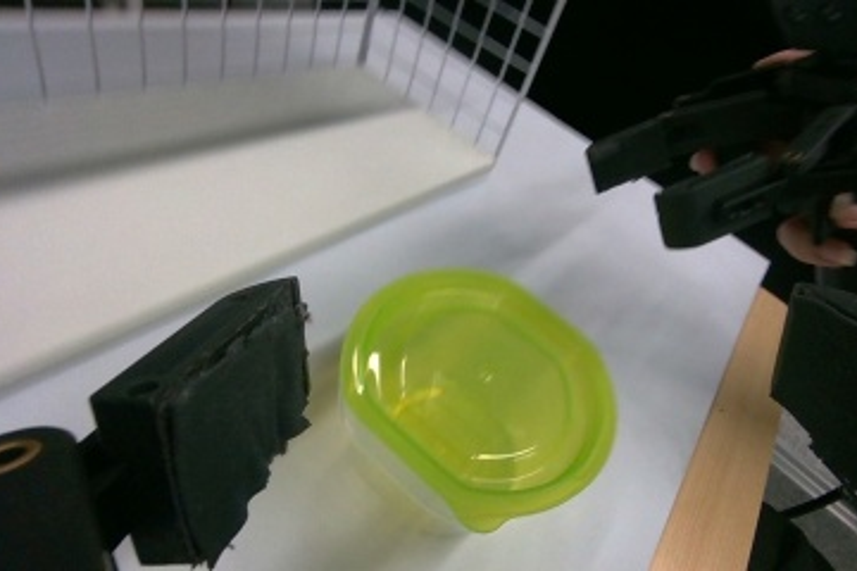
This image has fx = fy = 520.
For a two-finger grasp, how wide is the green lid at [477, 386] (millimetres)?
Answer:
approx. 100 millimetres
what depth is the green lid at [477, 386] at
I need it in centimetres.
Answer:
approx. 19.5 centimetres
